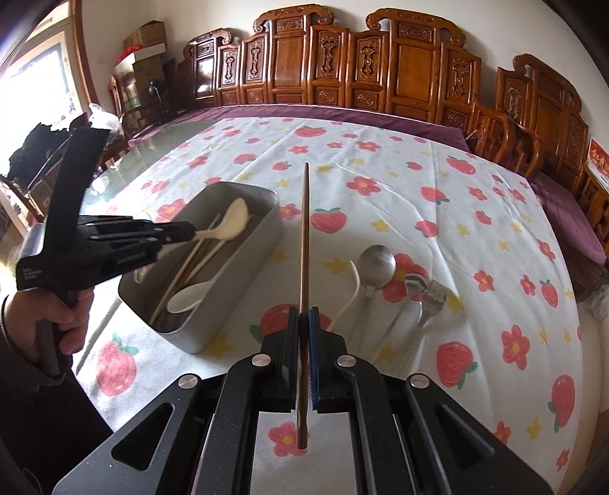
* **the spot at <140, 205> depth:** 395 millimetres
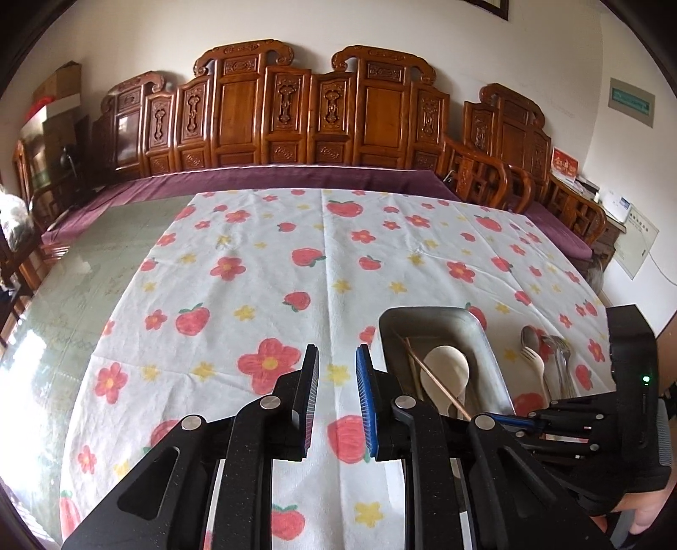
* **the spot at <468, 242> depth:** 492 millimetres
